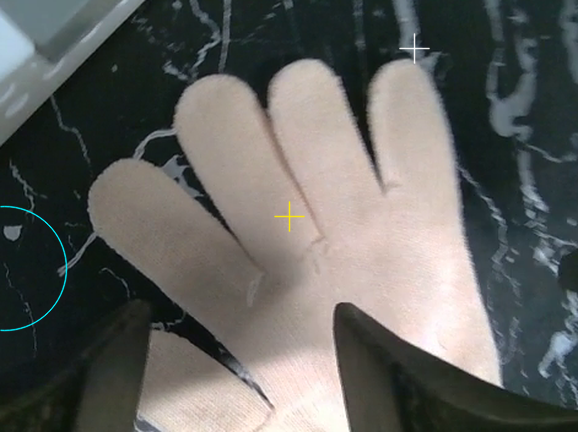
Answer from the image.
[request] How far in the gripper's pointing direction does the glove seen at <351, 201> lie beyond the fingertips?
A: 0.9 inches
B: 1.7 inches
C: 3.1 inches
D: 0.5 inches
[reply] B
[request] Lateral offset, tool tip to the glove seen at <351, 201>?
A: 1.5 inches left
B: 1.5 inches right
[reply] B
